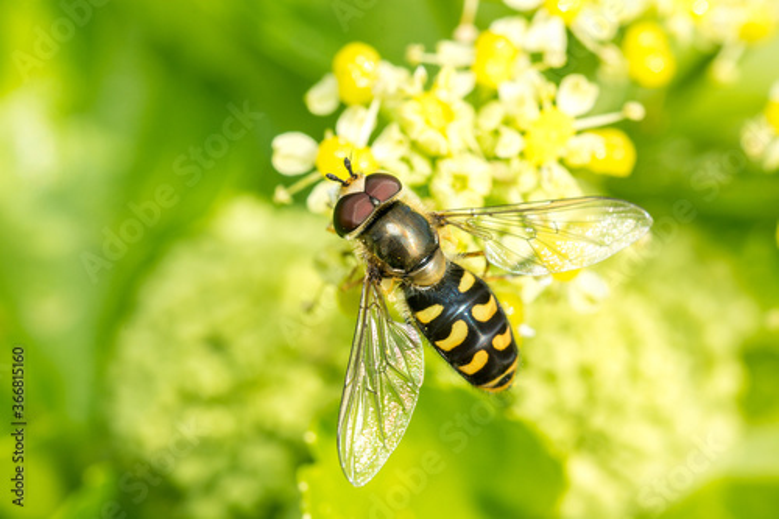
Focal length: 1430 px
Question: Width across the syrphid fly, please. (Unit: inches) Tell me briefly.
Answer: About 0.6 inches across.

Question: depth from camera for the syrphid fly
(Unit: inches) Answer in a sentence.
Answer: It's roughly 2.4 inches from the lens.

